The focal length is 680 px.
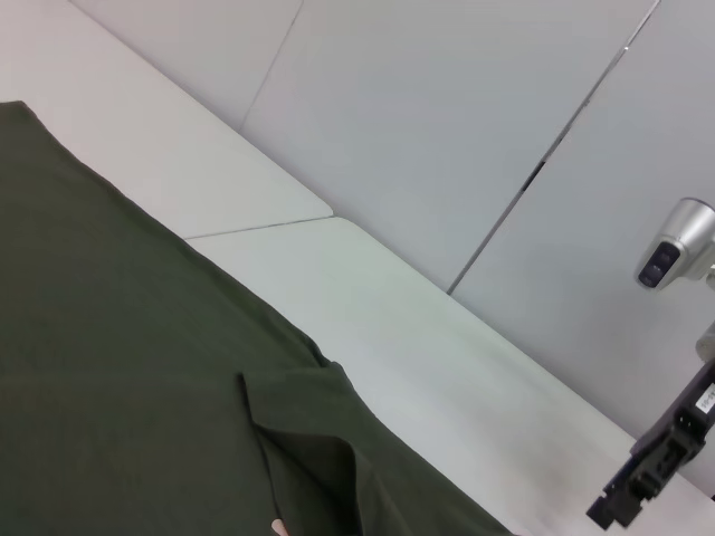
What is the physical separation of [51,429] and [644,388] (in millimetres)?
662

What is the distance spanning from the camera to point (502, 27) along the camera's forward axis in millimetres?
794

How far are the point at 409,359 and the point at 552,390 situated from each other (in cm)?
21.9

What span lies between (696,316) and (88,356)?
0.64 metres

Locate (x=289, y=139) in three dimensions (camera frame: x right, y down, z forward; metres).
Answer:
(-0.083, -0.183, 0.937)

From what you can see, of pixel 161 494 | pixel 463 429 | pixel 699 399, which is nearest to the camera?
pixel 161 494

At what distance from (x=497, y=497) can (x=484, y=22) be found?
54.0 cm

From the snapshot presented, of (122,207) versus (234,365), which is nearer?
(234,365)

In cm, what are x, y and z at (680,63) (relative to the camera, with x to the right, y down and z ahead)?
(34.7, -22.0, 72.2)

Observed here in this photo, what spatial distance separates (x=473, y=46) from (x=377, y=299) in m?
0.33

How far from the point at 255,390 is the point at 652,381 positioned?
523mm

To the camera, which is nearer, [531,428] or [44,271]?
[44,271]

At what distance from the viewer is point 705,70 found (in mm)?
714

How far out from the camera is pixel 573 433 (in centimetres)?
71.4

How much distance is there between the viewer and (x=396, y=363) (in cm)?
63.6

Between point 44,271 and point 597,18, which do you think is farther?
point 597,18

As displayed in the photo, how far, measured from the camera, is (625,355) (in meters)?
0.80

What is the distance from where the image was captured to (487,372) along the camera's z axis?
728mm

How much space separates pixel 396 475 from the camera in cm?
47.7

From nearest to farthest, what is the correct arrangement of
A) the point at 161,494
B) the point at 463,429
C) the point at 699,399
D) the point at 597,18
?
1. the point at 161,494
2. the point at 699,399
3. the point at 463,429
4. the point at 597,18

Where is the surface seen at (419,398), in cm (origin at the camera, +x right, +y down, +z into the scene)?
(6.2, 11.2, 60.5)

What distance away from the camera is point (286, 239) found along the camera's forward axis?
2.444 ft

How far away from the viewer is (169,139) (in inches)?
31.78
